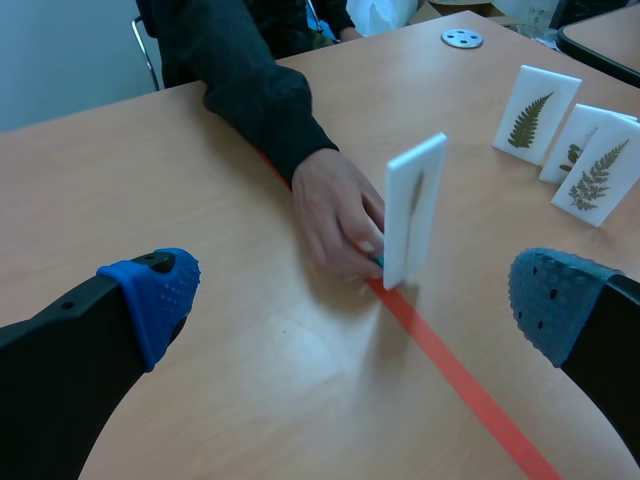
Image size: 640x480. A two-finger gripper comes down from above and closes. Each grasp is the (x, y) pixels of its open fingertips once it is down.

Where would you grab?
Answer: [[379, 215], [450, 158]]

